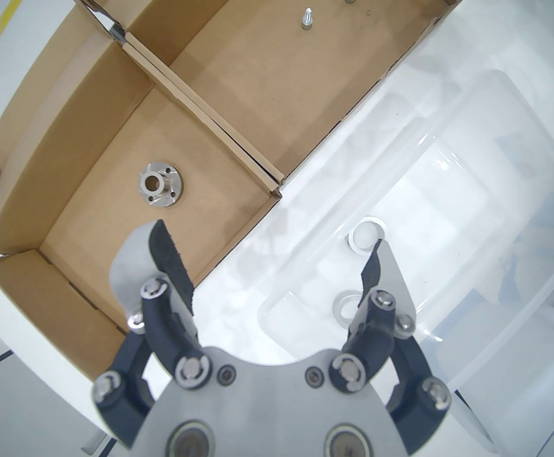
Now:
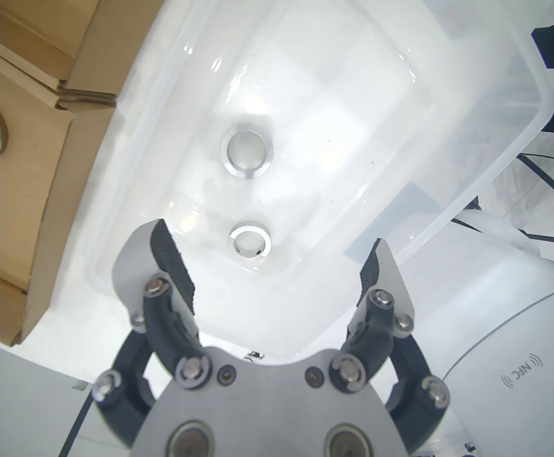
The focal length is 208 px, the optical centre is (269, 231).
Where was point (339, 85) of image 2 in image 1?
[437, 197]
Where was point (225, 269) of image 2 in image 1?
[323, 334]
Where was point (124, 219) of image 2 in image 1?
[249, 275]
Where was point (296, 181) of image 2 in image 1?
[399, 263]
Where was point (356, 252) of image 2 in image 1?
[443, 333]
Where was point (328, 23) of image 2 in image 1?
[432, 159]
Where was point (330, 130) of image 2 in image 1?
[428, 227]
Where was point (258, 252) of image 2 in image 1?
hidden
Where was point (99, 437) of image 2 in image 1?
out of view
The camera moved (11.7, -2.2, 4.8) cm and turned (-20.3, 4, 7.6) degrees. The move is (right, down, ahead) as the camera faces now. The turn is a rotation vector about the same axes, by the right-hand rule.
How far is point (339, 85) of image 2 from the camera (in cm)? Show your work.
Same point in image 1: (437, 197)
Lens distortion: too large to triangulate
Estimated depth ~ 18.0 cm
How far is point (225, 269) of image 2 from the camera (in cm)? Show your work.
Same point in image 1: (323, 334)
Lens distortion: small
With the camera's turn undone = (323, 334) rotated by (20.3, -4, -7.6) degrees = (310, 246)
Parallax in x = 310 - 225 = 85 px
Pixels from centre = 310 - 269 = 41 px
Depth = (focal length * move right - pixels from centre * move ahead) / parallax = (208 * 11.7 - 41 * 4.8) / 85 = (2433.6 - 196.8) / 85 = 2236.8 / 85 = 26.3 cm
